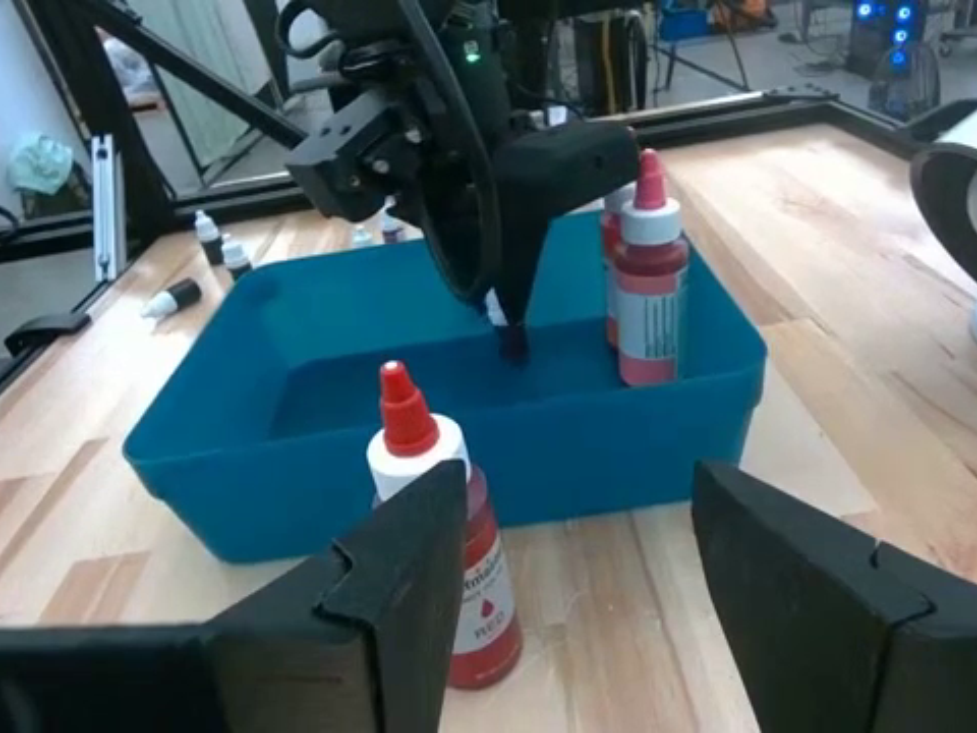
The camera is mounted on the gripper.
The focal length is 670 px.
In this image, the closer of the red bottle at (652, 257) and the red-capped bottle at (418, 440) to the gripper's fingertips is the red-capped bottle.
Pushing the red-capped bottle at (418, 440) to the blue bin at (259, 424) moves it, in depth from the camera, farther
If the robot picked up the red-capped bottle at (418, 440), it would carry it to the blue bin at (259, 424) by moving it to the left in the frame.
